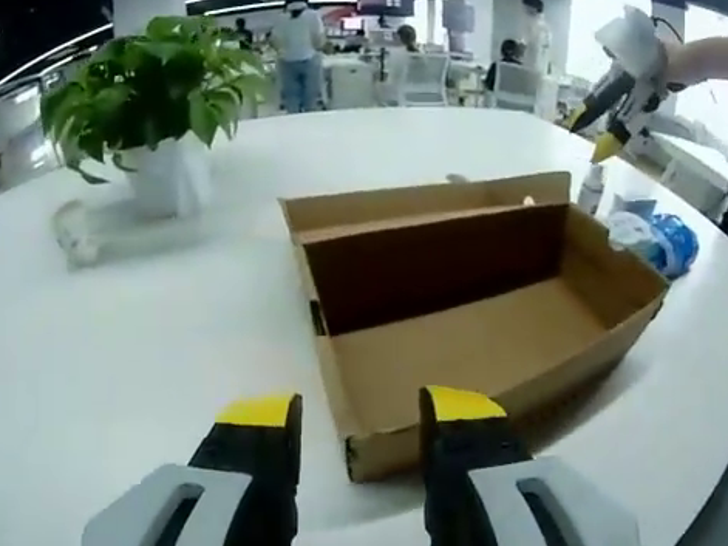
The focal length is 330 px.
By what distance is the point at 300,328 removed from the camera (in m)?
0.292

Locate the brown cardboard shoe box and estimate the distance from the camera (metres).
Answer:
[470, 316], 0.300 metres

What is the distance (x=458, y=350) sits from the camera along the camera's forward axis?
0.891 ft

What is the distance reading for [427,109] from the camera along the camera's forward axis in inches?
38.81

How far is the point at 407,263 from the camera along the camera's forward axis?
28.0cm

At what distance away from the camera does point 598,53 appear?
325.5cm

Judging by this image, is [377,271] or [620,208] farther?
[620,208]

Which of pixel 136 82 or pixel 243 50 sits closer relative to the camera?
pixel 136 82

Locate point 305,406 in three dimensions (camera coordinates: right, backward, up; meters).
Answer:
(-0.044, -0.233, -0.102)

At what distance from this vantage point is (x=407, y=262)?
279mm

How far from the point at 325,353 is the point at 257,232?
0.285 m

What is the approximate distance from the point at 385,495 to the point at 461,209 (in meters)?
0.369

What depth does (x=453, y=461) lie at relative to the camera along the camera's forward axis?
2.75 inches

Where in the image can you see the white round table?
(76,370)

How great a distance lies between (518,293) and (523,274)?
2.4cm

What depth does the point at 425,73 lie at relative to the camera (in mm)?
2505

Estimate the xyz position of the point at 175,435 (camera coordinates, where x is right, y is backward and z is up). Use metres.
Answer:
(-0.143, -0.200, -0.129)

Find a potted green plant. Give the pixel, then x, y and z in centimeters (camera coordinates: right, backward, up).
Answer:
[161,92], at (-25.5, -30.7, 22.3)

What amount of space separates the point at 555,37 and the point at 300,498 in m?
6.503

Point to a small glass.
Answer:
[76,234]

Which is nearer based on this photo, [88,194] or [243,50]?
[243,50]
